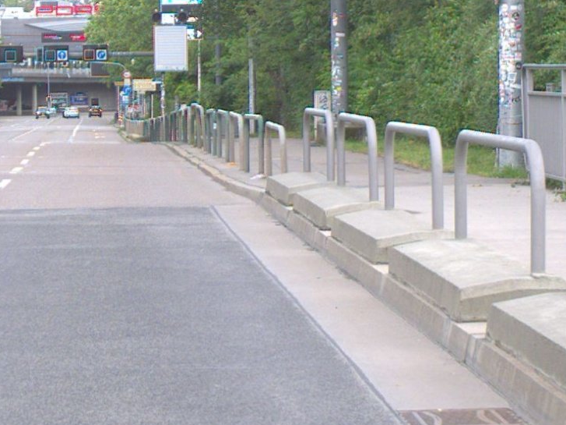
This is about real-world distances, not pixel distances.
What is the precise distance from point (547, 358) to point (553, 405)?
2.05ft

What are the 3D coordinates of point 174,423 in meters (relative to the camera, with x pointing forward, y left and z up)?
(11.60, 0.47, -0.90)

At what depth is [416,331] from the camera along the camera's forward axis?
15495mm

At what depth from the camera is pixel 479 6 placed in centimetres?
4280

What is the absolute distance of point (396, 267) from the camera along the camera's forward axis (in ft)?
59.7

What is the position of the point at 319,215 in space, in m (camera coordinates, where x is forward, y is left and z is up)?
(24.75, -0.34, -0.03)

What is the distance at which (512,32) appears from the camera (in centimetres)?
4062

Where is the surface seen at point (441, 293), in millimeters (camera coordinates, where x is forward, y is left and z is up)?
(15633, -923, -469)

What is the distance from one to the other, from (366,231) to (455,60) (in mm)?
28269

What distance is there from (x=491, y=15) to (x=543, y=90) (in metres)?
8.80

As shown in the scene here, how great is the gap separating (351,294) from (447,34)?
107 feet

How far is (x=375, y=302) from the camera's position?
1739cm

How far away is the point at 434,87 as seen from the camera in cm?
5484

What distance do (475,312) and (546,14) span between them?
25017 mm

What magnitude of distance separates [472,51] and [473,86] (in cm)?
229

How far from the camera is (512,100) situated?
41.2 meters

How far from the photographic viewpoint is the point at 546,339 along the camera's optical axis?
40.0 ft

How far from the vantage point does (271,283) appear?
63.3 ft
